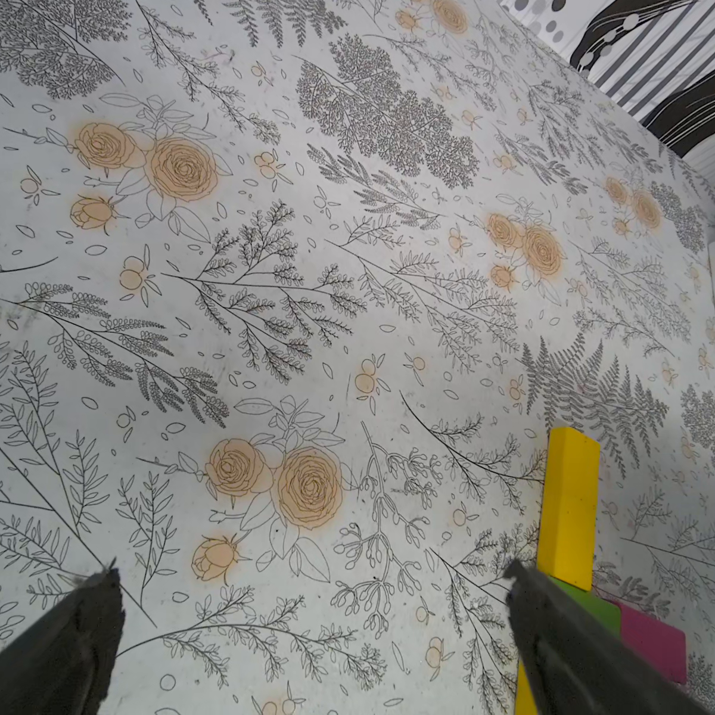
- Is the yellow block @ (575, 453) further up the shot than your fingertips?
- Yes.
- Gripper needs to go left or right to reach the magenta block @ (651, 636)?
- The answer is right.
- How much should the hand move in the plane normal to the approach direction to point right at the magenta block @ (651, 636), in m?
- Move the gripper 0.217 m right and 0.170 m down.
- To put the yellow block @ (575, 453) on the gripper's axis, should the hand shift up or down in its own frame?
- In the gripper's own frame, the vertical direction toward the yellow block @ (575, 453) is down.
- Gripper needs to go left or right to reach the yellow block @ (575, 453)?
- The answer is right.
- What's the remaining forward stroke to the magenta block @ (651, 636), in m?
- Close to 0.087 m.
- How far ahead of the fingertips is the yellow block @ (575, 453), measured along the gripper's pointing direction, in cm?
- That'd be 14.7 cm.
